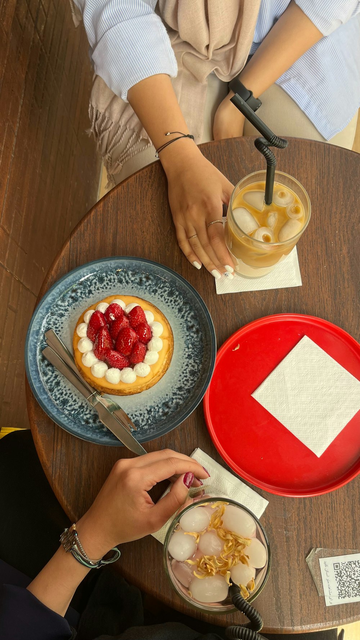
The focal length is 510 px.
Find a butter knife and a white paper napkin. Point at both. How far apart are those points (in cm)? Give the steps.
Butter knife: at (95, 403), depth ≈ 55.1 cm
White paper napkin: at (221, 490), depth ≈ 54.1 cm
Difference in the image plane ≈ 16.5 cm
Depth difference = 55.1 - 54.1 = 1.0 cm
Total distance = sqrt(difference in the image plane^2 + depth difference^2) = sqrt(16.5^2 + 1.0^2) = 16.5 cm
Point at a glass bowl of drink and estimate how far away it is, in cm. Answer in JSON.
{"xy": [216, 553], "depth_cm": 47.1}
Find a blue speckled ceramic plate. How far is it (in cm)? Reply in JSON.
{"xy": [151, 400], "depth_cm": 56.9}
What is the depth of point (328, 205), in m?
0.636
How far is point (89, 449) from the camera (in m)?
0.553
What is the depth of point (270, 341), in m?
0.592
